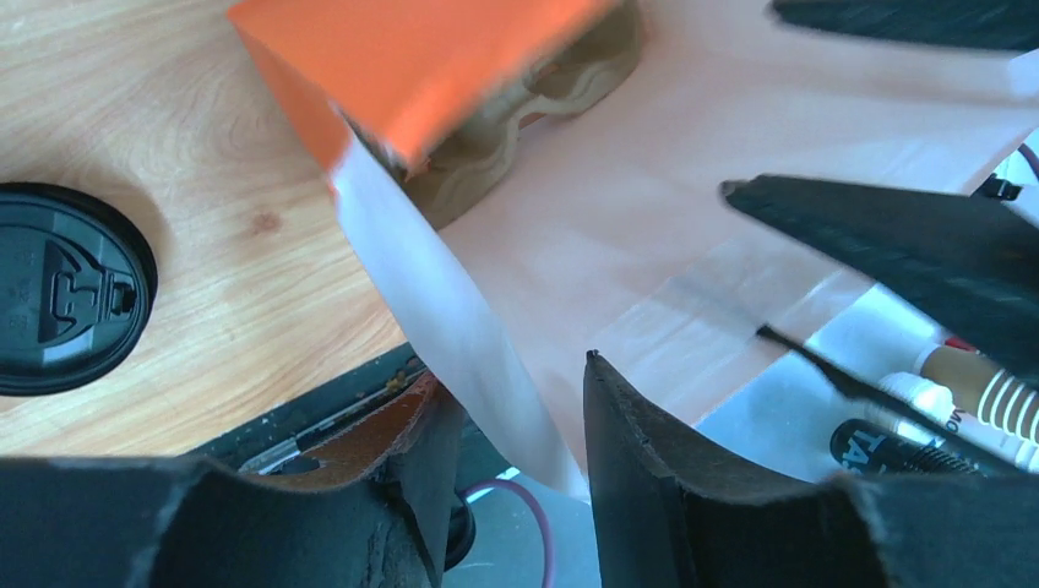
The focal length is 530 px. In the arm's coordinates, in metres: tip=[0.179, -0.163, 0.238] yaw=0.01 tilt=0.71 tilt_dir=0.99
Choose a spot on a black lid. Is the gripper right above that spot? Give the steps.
Black lid: pixel (77, 260)
Going straight down, the gripper lands at: (373, 223)
Offset right in the image: about -0.145 m
Offset up in the image: about 0.000 m
Image right, in the arm's axes = (cos(yaw), sin(yaw)) = (cos(0.01), sin(0.01)) = (1.000, 0.010)
Image up, in the arm's axes = (-sin(yaw), cos(yaw)) = (-0.010, 1.000)
Move = offset right * image right + offset up * image up = -0.145 * (1.000, 0.010) + 0.000 * (-0.010, 1.000) = (-0.145, -0.001) m
Goal = tip + move = (0.179, -0.163) + (-0.145, -0.001) = (0.034, -0.164) m
Distance to move = sqrt((-0.145)^2 + (-0.001)^2) = 0.145 m
Lined up (within 0.02 m)? 0.145 >= 0.02, so no
